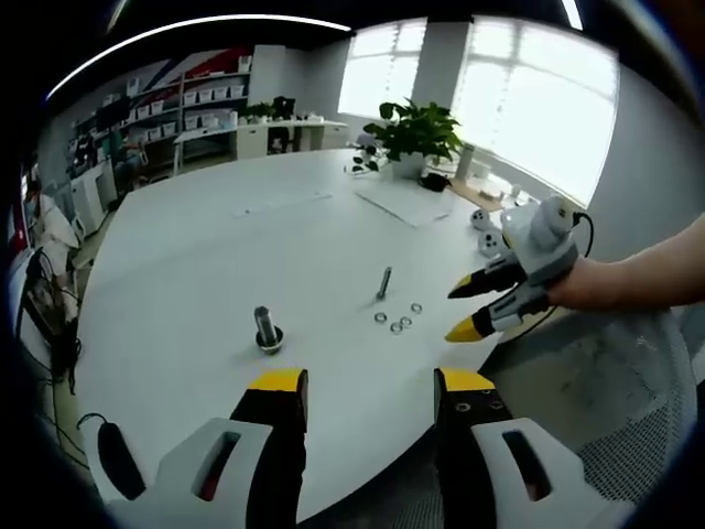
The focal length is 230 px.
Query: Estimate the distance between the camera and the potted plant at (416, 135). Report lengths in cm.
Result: 77.8 cm
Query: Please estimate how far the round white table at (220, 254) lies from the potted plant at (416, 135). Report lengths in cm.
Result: 77.9 cm
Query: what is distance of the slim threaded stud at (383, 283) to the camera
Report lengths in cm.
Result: 35.2 cm
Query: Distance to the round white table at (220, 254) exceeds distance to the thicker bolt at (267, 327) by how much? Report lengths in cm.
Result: 14.9 cm
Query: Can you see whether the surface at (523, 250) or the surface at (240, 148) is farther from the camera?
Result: The surface at (240, 148)
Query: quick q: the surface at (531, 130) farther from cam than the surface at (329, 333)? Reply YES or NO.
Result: YES
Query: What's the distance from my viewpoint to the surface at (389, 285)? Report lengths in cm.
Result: 39.9 cm
